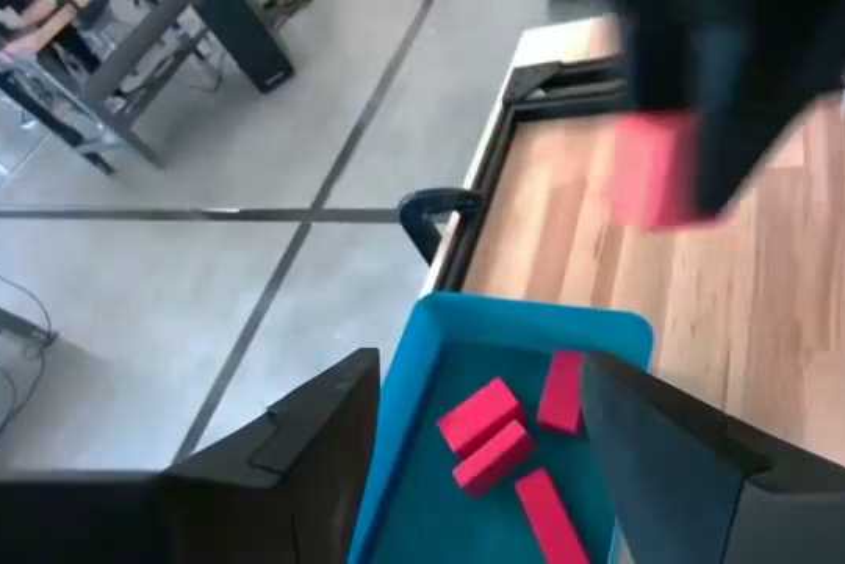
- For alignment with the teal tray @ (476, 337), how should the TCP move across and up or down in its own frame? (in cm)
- right: 1.8 centimeters; down: 13.7 centimeters
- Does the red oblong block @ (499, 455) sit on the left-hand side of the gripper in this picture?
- no
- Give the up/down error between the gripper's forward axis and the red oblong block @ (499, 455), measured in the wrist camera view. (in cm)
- down: 17.6 centimeters
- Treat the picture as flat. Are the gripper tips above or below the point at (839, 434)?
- above
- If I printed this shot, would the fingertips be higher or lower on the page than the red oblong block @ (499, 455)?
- higher
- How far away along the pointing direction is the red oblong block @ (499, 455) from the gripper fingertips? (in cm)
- 19.7 centimeters
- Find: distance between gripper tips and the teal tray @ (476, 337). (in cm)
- 33.4 centimeters
